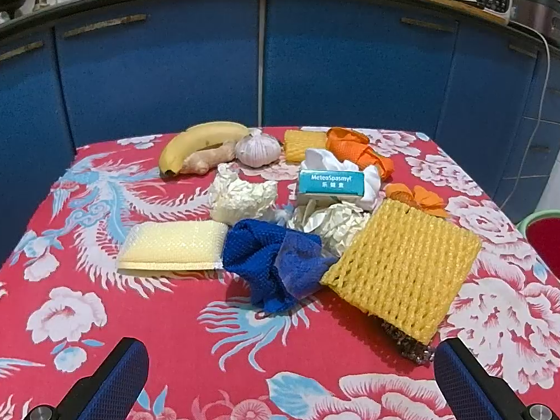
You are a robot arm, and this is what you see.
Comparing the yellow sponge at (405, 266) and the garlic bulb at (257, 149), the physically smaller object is the garlic bulb.
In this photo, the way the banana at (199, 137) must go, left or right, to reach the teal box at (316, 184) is right.
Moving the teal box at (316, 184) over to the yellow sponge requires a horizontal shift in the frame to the right.
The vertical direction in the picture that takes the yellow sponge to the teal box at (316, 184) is up.
